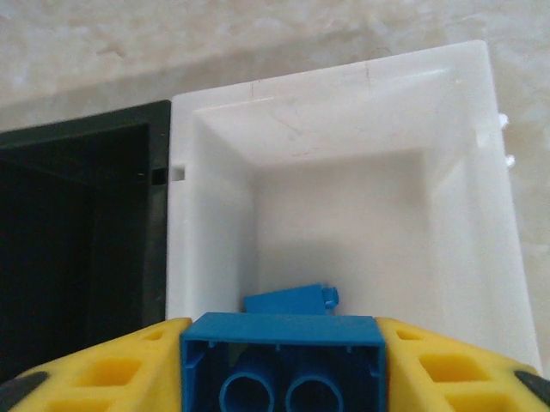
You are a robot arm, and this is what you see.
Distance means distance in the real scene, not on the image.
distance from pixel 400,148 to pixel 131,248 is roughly 18.0cm
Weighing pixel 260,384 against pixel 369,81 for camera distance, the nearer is pixel 260,384.
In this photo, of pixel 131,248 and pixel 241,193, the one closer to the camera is pixel 241,193.
